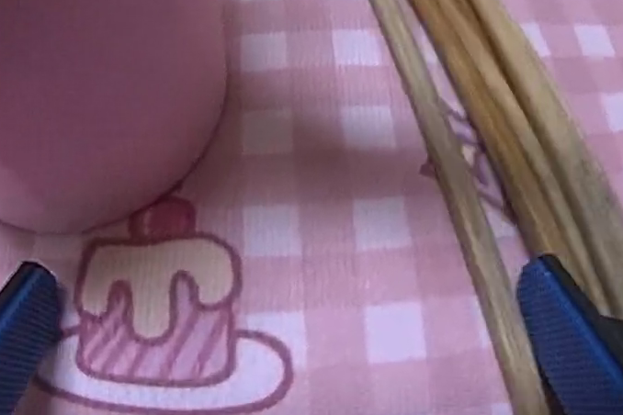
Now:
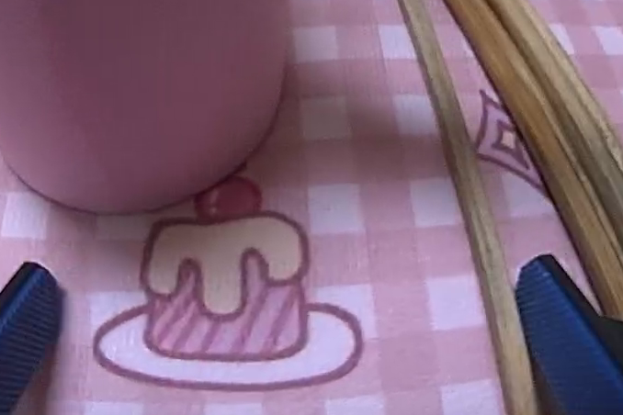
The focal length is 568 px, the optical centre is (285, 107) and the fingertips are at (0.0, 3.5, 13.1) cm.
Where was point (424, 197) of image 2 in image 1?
[369, 218]
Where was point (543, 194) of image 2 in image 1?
[504, 213]
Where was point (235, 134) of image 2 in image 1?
[166, 153]
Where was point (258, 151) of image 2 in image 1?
[197, 168]
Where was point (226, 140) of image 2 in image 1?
[158, 159]
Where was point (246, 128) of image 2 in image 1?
[178, 146]
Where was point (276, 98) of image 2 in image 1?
[216, 111]
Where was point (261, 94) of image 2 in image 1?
[192, 110]
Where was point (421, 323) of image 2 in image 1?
[356, 353]
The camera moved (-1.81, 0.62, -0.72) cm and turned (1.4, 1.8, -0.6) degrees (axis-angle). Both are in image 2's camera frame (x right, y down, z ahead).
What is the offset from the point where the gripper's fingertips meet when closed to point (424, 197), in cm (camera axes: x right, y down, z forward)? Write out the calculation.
Same point in image 1: (369, 218)
Lens distortion: small
Corrected for the turn = (369, 218) rotated by (-1.4, -1.8, 0.6) degrees = (350, 233)
Shift in x = 350 - 424 = -74 px
Pixels from centre = 350 - 285 = 65 px
Depth = (focal length × move right - pixels from centre × move ahead) / shift = (568 × (-1.81) - 65 × (-0.72)) / (-74) = (-1028.08 - (-46.8)) / (-74) = -981.28 / (-74) = 13.3 cm
Right of the camera ≈ 3.4 cm
Down from the camera ≈ 2.2 cm
From the fingertips = (right, down, depth) - fingertips = (3.4, 2.2, 13.3) - (0.0, 3.5, 13.1) = (3.4, -1.3, 0.2) cm
Is that point where the fingertips would close? maybe
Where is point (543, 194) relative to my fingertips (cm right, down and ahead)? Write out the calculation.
Same point in image 1: (504, 213)
Lens distortion: too large to triangulate
Estimated depth ≈ 12.9 cm
Right of the camera ≈ 6.4 cm
Down from the camera ≈ 2.2 cm
From the fingertips = (right, down, depth) - fingertips = (6.4, 2.2, 12.9) - (0.0, 3.5, 13.1) = (6.4, -1.3, -0.2) cm
Is that point where the fingertips would close? no
